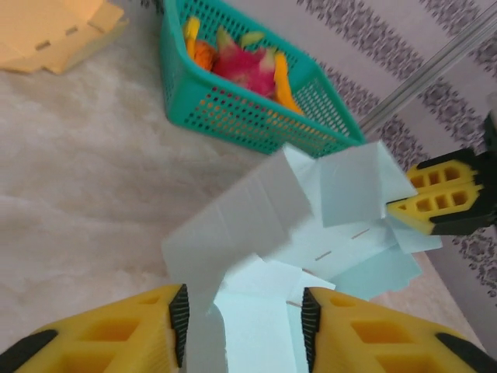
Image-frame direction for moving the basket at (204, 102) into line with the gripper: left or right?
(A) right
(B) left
A

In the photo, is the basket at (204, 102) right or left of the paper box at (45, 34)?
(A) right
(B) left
A

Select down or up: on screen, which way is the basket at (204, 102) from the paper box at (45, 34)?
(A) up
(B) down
B

